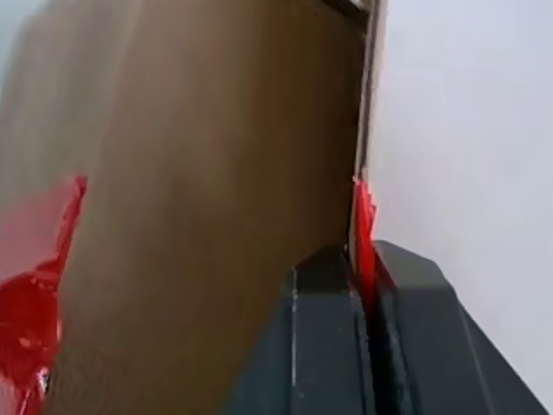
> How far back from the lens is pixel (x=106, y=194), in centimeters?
10.4 centimeters.
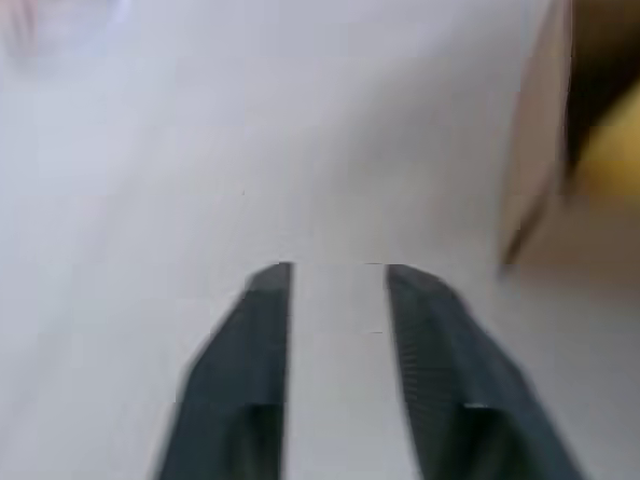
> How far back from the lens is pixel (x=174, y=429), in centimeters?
5.7 centimeters.
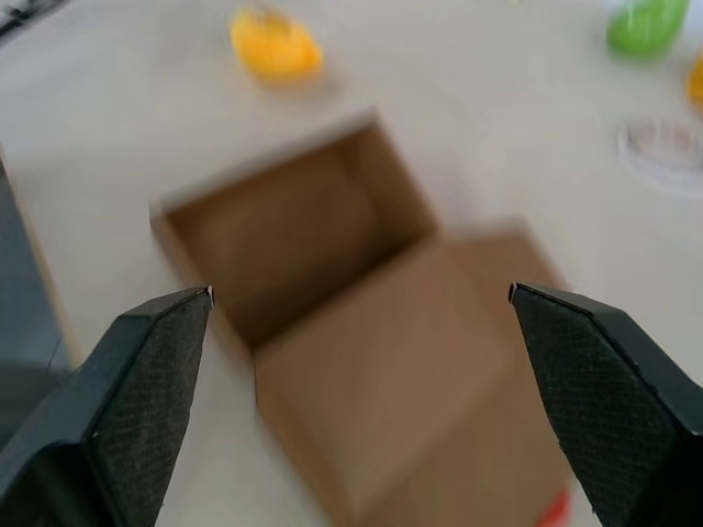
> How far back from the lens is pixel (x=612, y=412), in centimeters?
6.7 centimeters.
